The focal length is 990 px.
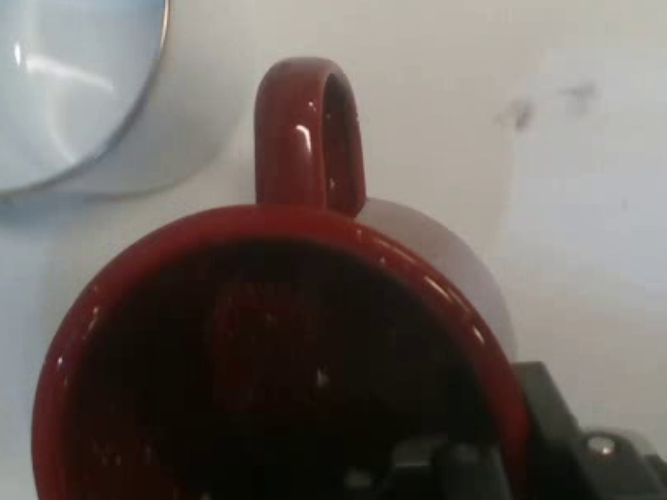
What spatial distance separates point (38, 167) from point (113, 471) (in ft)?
0.612

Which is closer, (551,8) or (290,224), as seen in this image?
(290,224)

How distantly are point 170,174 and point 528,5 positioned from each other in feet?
0.438

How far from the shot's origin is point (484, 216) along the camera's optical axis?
340 mm

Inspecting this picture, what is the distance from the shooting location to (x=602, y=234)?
333mm

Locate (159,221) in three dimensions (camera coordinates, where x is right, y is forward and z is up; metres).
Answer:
(-0.064, 0.363, 0.011)

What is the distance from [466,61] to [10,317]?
193 millimetres

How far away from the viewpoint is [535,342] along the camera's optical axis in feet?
1.109

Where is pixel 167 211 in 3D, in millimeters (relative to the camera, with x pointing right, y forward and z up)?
(-61, 363, 14)

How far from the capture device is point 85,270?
1.206 feet

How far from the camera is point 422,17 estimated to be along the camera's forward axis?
342 millimetres

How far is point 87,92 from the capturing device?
359 millimetres

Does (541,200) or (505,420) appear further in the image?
(541,200)

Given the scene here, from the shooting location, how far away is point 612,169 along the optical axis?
1.089 ft

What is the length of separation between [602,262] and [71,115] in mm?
195

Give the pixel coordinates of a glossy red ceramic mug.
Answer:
(270, 406)

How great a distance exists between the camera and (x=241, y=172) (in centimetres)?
35.6

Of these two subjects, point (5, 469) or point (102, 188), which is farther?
point (5, 469)
